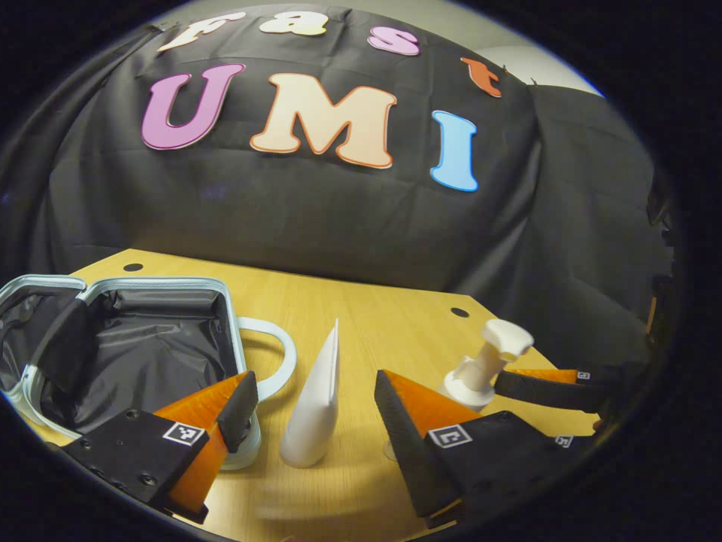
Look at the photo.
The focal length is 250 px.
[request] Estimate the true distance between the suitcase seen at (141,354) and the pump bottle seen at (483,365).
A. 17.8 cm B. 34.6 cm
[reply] B
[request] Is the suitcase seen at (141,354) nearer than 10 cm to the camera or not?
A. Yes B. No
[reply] B
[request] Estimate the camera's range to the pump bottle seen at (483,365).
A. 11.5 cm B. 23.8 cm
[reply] A
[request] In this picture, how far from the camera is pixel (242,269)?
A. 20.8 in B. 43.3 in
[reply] A
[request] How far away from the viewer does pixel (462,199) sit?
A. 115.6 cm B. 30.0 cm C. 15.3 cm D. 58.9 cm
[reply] D
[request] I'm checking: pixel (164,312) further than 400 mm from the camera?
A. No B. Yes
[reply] A
